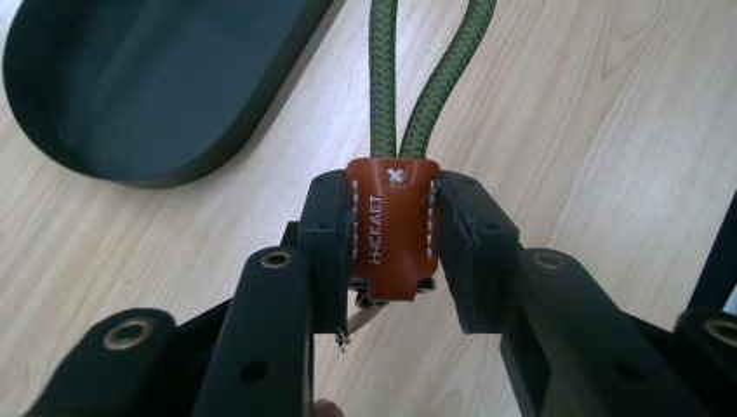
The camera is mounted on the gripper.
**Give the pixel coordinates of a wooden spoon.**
wooden spoon not found

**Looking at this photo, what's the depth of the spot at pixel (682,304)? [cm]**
22.5cm

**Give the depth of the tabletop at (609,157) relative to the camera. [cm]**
23.6cm

